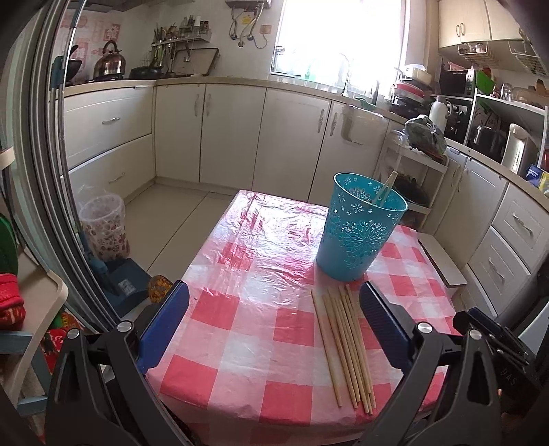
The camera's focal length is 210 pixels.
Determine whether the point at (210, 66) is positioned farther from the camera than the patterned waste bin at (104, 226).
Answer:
yes
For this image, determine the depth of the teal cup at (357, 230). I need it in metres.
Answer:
0.287
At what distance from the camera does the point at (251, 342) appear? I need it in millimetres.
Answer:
231
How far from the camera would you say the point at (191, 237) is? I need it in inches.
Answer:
40.7
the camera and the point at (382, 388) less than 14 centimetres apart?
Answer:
no
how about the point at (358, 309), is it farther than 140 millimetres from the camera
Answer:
yes
